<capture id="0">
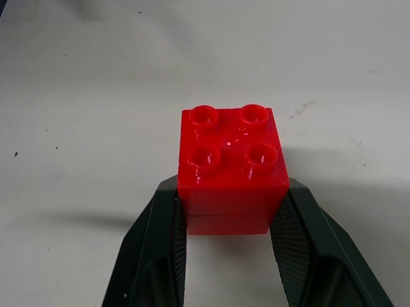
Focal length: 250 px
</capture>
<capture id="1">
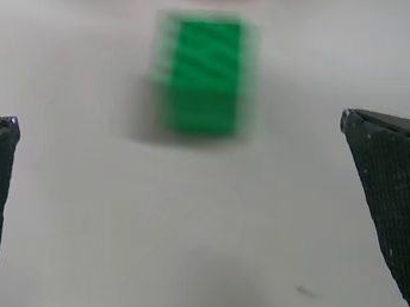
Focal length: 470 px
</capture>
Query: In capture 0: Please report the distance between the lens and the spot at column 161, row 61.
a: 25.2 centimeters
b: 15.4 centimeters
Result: b: 15.4 centimeters
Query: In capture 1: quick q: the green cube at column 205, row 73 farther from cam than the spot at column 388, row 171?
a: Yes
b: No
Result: a: Yes
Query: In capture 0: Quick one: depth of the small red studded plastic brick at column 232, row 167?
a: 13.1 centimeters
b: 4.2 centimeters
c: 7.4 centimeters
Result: c: 7.4 centimeters
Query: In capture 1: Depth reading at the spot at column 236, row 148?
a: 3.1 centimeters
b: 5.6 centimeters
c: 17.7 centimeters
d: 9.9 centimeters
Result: c: 17.7 centimeters
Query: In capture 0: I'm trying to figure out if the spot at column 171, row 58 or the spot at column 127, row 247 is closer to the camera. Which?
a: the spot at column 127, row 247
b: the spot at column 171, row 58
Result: a: the spot at column 127, row 247
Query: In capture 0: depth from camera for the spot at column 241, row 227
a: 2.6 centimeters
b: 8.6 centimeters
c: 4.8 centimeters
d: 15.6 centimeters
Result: b: 8.6 centimeters
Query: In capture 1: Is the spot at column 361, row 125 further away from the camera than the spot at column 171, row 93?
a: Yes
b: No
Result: b: No
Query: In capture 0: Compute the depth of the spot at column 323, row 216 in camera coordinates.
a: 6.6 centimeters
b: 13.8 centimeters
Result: a: 6.6 centimeters
